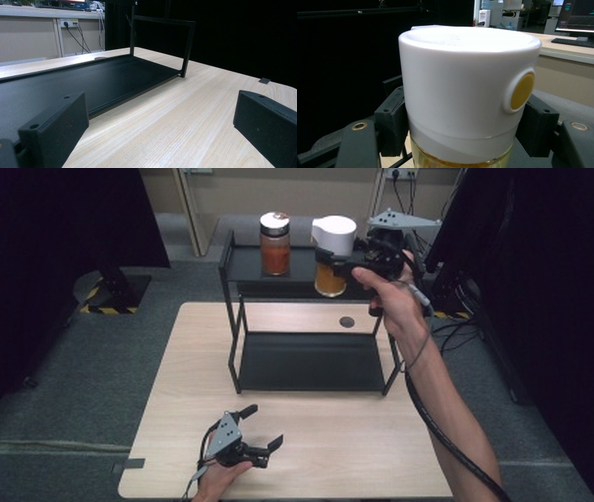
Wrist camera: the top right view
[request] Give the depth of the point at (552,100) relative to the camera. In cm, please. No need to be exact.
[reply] Around 138 cm.
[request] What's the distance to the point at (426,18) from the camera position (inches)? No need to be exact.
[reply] 59 in or so.
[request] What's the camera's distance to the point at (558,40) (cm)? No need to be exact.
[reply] Somewhere near 142 cm.
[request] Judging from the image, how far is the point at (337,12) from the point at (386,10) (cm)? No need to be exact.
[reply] 34 cm
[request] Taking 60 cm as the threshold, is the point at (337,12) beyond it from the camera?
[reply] Yes
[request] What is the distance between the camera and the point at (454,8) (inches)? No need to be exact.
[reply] Its depth is about 50 in.
